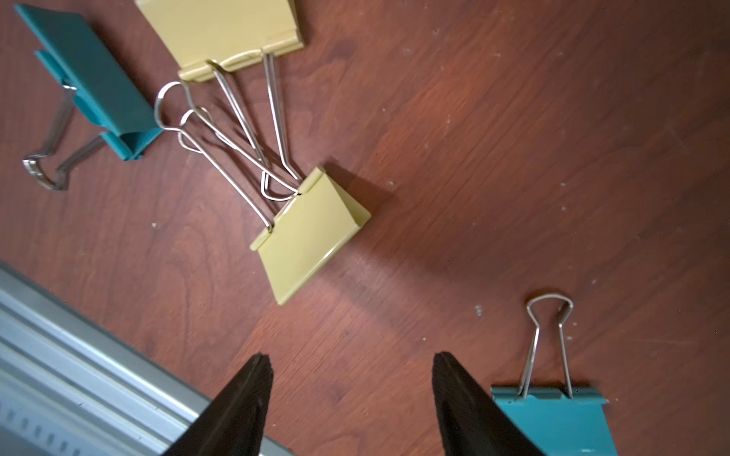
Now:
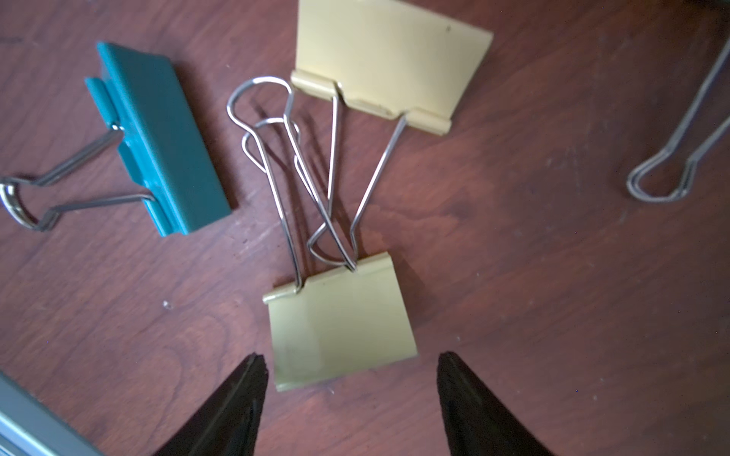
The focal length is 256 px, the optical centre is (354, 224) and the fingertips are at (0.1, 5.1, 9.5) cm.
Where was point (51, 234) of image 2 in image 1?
[68, 192]
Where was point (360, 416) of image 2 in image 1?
[334, 288]
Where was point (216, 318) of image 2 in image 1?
[191, 226]
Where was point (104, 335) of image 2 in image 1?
[126, 264]
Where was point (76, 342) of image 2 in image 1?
[112, 275]
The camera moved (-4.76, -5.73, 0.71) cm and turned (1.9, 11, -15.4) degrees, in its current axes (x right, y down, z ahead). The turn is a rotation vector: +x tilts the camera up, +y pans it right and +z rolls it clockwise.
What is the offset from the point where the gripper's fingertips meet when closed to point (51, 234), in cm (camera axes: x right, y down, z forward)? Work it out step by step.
Match in image 1: (68, 192)
Lens distortion: small
Without the rotation = (68, 192) rotated by (-1.9, -11, 15.4) degrees = (-44, 89)
Shift in y = 89 - 234 = -145 px
Pixels from centre = 89 - 224 = -135 px
Depth = (focal length * move down - pixels from centre * move ahead) / shift = (256 * (-5.73) - (-135) * 0.71) / (-145) = (-1466.88 - (-95.85)) / (-145) = -1371.03 / (-145) = 9.5 cm
Right of the camera = (x - centre x) * depth / focal length = (51 - 354) * 9.5 / 256 = -11.2 cm
Down from the camera = (y - centre y) * depth / focal length = (234 - 224) * 9.5 / 256 = 0.4 cm
Offset = (right, down, depth) - fingertips = (-11.2, 0.4, 9.5) - (0.1, 5.1, 9.5) = (-11.3, -4.7, 0.0) cm
Would closing now pinch that exact spot? no
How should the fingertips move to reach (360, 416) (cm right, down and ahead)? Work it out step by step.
Match in image 1: (334, 288)
Lens distortion: small
Without the rotation = (334, 288) rotated by (-1.9, -11, 15.4) degrees = (265, 285)
Shift in y = 285 - 416 = -131 px
Pixels from centre = 285 - 224 = 61 px
Depth = (focal length * move down - pixels from centre * move ahead) / shift = (256 * (-5.73) - 61 * 0.71) / (-131) = (-1466.88 - 43.31) / (-131) = -1510.19 / (-131) = 11.5 cm
Right of the camera ≈ 0.3 cm
Down from the camera ≈ 8.1 cm
Offset = (right, down, depth) - fingertips = (0.3, 8.1, 11.5) - (0.1, 5.1, 9.5) = (0.2, 3.0, 2.0) cm
Would closing now pinch that exact spot? no
